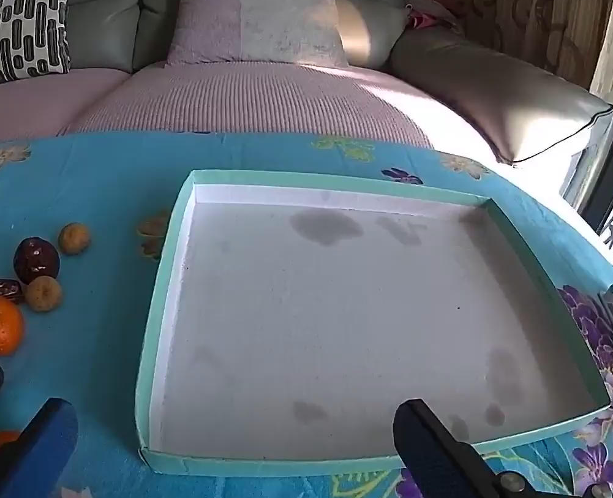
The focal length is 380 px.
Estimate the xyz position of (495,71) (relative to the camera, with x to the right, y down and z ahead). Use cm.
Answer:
(41.4, -37.9, 66.2)

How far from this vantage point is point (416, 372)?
21.6 cm

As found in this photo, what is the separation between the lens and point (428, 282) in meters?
0.28

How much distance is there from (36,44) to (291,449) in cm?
101.3

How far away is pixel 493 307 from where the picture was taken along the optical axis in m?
0.27

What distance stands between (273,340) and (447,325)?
0.410 ft

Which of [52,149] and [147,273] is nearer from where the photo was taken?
[147,273]

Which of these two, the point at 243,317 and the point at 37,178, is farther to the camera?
the point at 37,178

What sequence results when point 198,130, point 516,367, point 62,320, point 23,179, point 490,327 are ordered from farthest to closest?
point 198,130 → point 23,179 → point 490,327 → point 516,367 → point 62,320

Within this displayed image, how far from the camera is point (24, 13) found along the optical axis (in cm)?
61.2

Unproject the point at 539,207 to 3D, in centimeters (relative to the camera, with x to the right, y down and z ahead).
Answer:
(31.8, -6.5, 43.7)

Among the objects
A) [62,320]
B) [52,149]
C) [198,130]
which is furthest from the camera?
[198,130]

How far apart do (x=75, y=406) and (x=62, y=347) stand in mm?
44

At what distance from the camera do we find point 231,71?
67.1 cm

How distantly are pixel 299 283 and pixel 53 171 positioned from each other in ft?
0.99

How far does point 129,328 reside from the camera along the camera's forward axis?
20.7cm

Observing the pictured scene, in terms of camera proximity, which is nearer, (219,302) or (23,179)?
(219,302)

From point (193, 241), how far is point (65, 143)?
278 millimetres

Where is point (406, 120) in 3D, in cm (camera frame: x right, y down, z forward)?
(17.3, -21.4, 58.7)

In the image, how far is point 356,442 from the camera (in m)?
0.18

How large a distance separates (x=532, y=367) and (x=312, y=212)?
21.9cm

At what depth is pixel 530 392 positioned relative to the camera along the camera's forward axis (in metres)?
0.21

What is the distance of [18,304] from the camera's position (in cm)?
20.0
